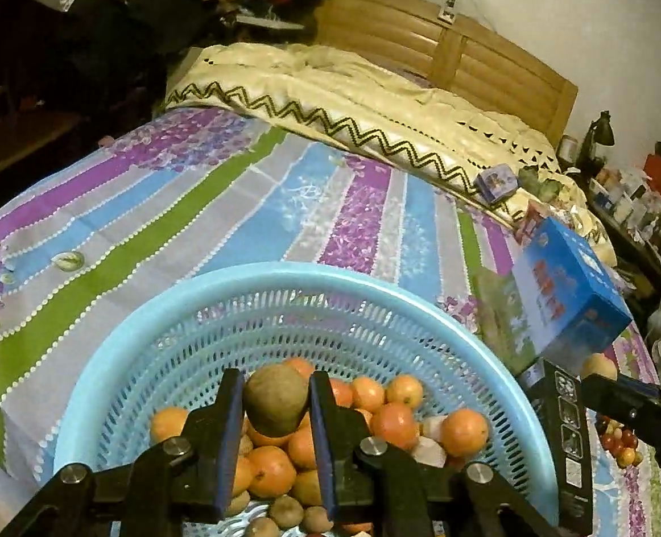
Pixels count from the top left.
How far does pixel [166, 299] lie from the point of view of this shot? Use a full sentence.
The distance between the lens and pixel [166, 299] is 8.8in.
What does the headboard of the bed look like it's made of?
Wood
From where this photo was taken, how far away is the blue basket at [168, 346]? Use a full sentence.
The distance from the camera to the blue basket at [168, 346] is 8.8in.
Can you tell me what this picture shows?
A gripper holds a round brown fruit above a light blue plastic basket of orange and brown fruit, on a bed with a striped, colorful cover and some boxes off to the right.
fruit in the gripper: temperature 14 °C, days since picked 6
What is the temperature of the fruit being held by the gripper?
The fruit in the gripper is at 14 °C.
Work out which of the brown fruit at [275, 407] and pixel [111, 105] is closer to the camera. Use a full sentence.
Out of the brown fruit at [275, 407] and pixel [111, 105], closest to the camera is the brown fruit at [275, 407].
